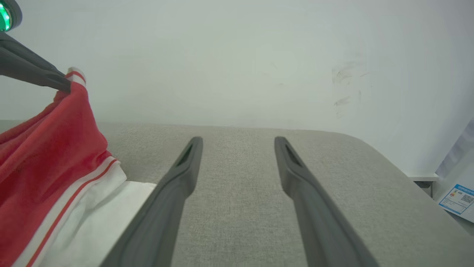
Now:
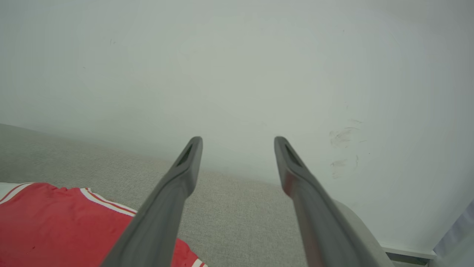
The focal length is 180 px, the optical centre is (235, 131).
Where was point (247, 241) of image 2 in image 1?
[272, 174]
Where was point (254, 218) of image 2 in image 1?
[273, 155]
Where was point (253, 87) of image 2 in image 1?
[246, 33]
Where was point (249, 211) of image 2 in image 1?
[267, 151]
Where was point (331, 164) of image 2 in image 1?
[335, 104]
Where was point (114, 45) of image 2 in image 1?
[86, 12]
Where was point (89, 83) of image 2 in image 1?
[69, 61]
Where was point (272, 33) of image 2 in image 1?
out of view
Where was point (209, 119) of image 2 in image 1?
[206, 78]
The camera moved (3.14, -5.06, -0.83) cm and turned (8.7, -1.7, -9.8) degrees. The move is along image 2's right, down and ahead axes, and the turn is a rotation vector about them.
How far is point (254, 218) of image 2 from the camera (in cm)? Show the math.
Same point in image 1: (273, 155)
Lens distortion: small
With the camera's turn undone = (273, 155) rotated by (-8.7, 1.7, 9.8) degrees = (273, 191)
Parallax in y = 191 − 218 = -27 px
Pixels from centre = 191 − 131 = 60 px
Depth = (focal length × move down − pixels from centre × move ahead) / parallax = (180 × (-5.06) − 60 × (-0.83)) / (-27) = (-910.8 − (-49.8)) / (-27) = -861 / (-27) = 31.9 cm
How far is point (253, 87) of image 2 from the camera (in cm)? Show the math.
Same point in image 1: (246, 33)
Lens distortion: small
With the camera's turn undone = (246, 33) rotated by (-8.7, 1.7, 9.8) degrees = (264, 69)
Parallax in y = 69 − 87 = -18 px
Pixels from centre = 69 − 131 = -62 px
Depth = (focal length × move down − pixels from centre × move ahead) / parallax = (180 × (-5.06) − (-62) × (-0.83)) / (-18) = (-910.8 − 51.46) / (-18) = -962.26 / (-18) = 53.5 cm
